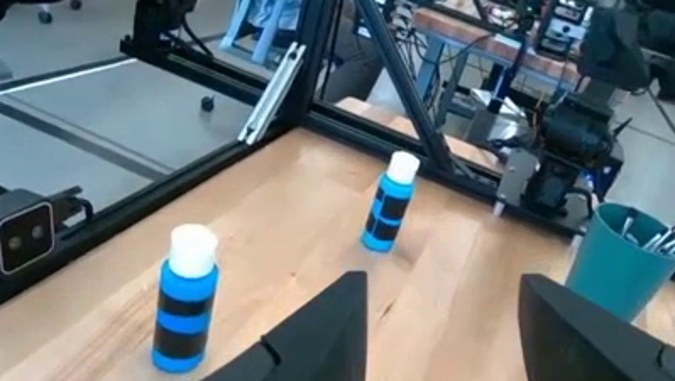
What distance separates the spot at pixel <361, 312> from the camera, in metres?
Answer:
0.091 metres
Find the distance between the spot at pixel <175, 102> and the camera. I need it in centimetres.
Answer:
278.1 centimetres
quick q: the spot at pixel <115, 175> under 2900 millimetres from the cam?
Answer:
yes
